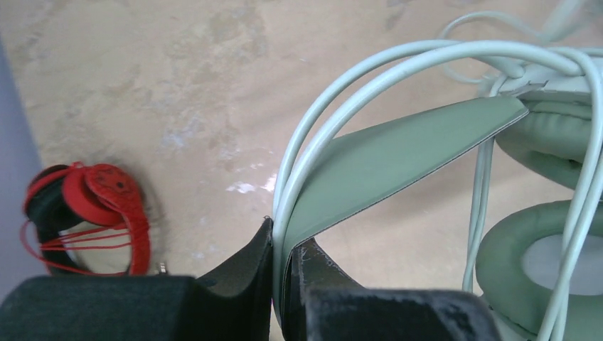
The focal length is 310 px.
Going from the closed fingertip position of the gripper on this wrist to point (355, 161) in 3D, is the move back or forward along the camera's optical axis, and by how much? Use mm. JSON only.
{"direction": "back", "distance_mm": 28}

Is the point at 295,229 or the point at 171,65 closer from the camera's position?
the point at 295,229

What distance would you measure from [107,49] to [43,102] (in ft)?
0.444

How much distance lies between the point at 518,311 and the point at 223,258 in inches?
13.05

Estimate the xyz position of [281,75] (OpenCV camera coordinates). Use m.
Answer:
(-0.032, -0.124, 0.388)

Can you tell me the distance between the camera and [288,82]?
0.386m

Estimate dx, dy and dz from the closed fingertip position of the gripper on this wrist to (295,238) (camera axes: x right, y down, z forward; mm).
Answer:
(4, -2, -40)

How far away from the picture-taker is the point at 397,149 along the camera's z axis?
0.122 metres

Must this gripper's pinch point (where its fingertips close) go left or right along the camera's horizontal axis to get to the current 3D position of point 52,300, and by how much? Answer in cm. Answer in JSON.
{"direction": "left", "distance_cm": 2.0}

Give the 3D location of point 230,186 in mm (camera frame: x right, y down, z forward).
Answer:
(-100, 17, 401)

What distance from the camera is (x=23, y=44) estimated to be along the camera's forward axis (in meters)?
0.467

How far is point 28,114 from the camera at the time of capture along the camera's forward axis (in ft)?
1.525

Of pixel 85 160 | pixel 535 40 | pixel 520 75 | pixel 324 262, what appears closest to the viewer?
pixel 324 262

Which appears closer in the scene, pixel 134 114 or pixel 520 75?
pixel 520 75

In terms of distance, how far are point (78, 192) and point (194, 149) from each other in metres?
0.139

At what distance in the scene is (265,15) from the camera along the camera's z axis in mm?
392

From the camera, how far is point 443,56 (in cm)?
11.2

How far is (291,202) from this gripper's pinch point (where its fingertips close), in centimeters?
3.7

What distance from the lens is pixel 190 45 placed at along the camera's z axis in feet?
1.352

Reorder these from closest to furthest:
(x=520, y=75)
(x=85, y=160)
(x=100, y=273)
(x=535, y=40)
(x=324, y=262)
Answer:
(x=324, y=262), (x=520, y=75), (x=535, y=40), (x=100, y=273), (x=85, y=160)

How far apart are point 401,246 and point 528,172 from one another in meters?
0.161

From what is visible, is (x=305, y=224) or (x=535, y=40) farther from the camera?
(x=535, y=40)

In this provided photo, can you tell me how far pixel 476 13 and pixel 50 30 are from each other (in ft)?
1.943

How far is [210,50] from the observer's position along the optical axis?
40.6 centimetres

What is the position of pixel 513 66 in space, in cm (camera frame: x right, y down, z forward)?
(8.3, -4.3, 12.2)

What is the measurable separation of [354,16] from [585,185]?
318 mm

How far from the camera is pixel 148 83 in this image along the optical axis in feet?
1.392
